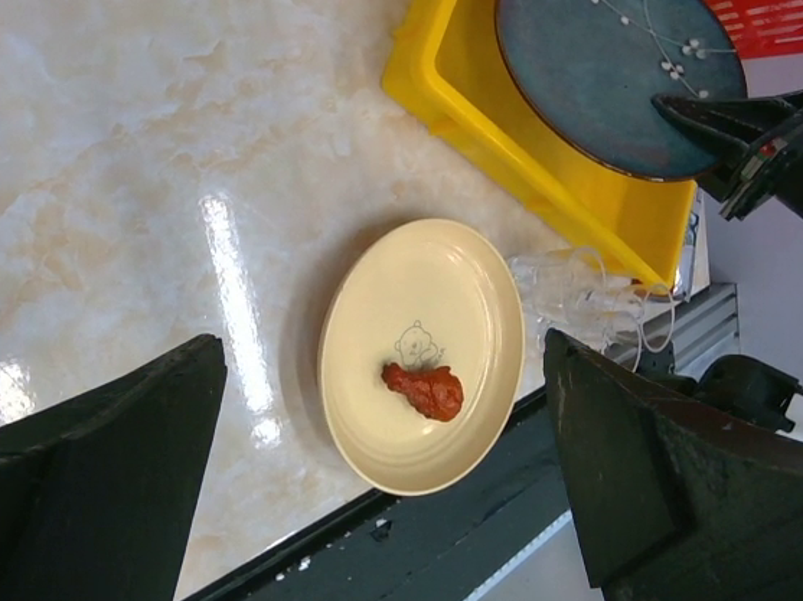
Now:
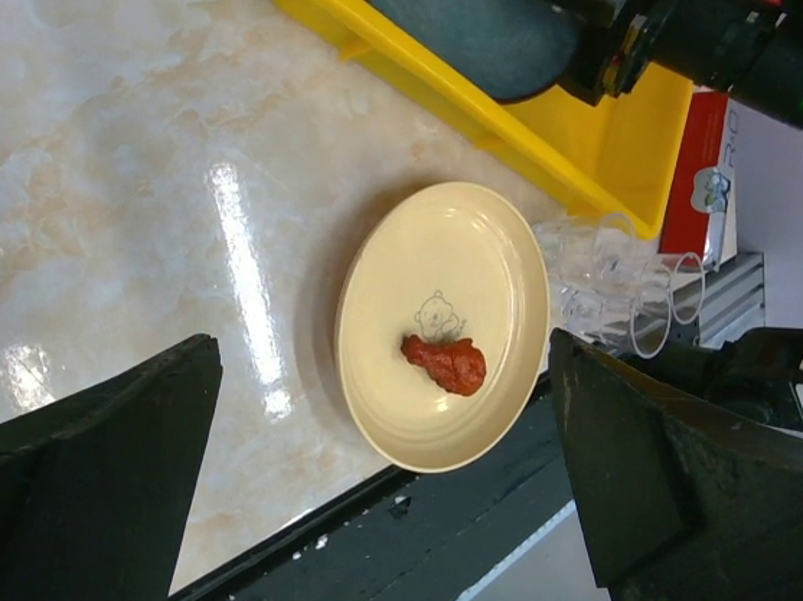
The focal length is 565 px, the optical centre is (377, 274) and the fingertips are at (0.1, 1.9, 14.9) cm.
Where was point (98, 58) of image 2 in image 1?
[101, 108]
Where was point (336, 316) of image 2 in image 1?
[319, 344]
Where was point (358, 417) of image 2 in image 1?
[339, 440]
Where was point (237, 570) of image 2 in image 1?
[221, 591]
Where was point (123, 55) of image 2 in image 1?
[123, 105]
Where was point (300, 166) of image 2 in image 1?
[286, 204]
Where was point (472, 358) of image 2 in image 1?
[449, 385]
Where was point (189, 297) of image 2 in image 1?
[180, 327]
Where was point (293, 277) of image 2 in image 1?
[279, 308]
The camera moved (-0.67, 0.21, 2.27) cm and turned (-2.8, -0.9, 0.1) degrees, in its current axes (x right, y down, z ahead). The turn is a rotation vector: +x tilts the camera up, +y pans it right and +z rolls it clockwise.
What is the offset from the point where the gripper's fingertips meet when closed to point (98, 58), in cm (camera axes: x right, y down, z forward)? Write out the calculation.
In image 1: (101, 108)
Lens distortion: small
With the camera's turn undone = (101, 108) rotated by (2.8, 0.9, -0.1) degrees = (107, 79)
Disparity in y = 79 − 58 = 21 px
Pixels from centre = 79 − 274 = -195 px
Depth = (focal length × move down − pixels from centre × move ahead) / disparity = (565 × 0.21 − (-195) × 2.27) / 21 = (118.65 − (-442.65)) / 21 = 561.3 / 21 = 26.7 cm
Right of the camera ≈ -13.3 cm
Down from the camera ≈ -10.4 cm
Offset = (right, down, depth) − fingertips = (-13.3, -10.4, 26.7) − (0.1, 1.9, 14.9) = (-13.4, -12.3, 11.8) cm
Between the fingers? no
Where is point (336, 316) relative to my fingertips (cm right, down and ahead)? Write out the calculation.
In image 1: (319, 344)
Lens distortion: small
With the camera's turn undone = (319, 344) rotated by (2.8, 0.9, -0.1) degrees = (328, 316)
Disparity in x = 328 − 336 = -8 px, too small to triangulate
Depth by eye ≈ 33.2 cm
Right of the camera = (x − centre x) × depth / focal length = (336 − 377) × 33.2 / 565 = -2.4 cm
Down from the camera = (y − centre y) × depth / focal length = (316 − 274) × 33.2 / 565 = 2.5 cm
Offset = (right, down, depth) − fingertips = (-2.4, 2.5, 33.2) − (0.1, 1.9, 14.9) = (-2.5, 0.6, 18.3) cm
Between the fingers? no
